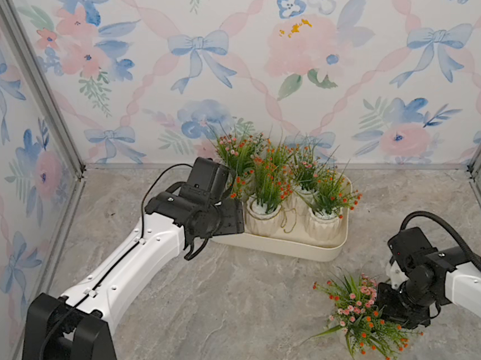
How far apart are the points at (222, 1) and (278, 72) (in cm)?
21.5
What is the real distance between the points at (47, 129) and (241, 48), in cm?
55.9
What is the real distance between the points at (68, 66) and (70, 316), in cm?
75.4
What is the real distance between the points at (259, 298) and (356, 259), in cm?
26.5
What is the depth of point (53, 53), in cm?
98.8
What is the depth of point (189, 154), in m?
1.240
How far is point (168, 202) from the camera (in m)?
0.617
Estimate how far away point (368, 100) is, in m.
1.101
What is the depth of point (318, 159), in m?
1.058
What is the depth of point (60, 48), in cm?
98.1
